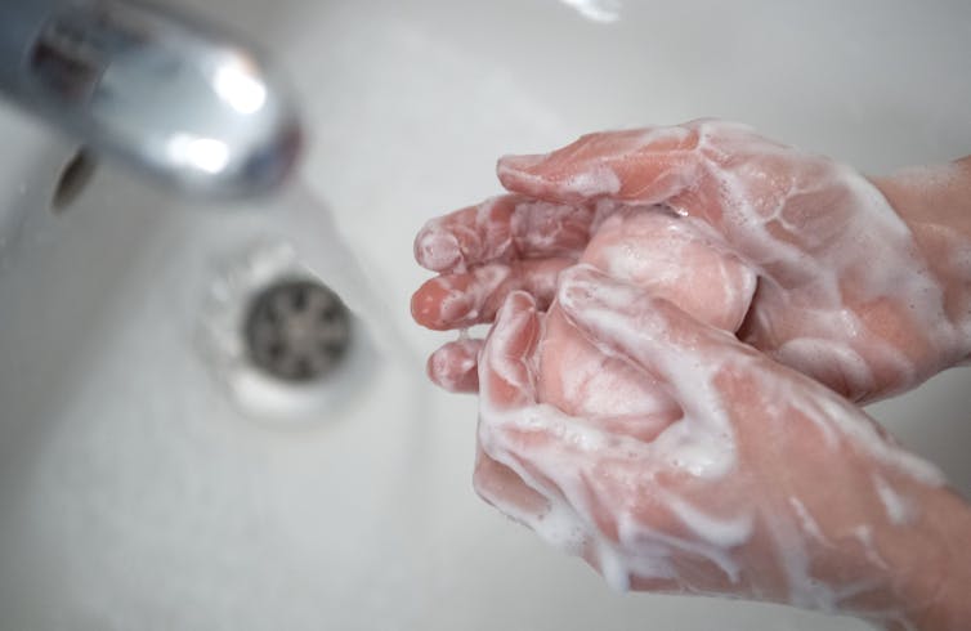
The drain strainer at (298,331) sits 59.1 cm from the camera.
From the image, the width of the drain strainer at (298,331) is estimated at 4.4 cm.
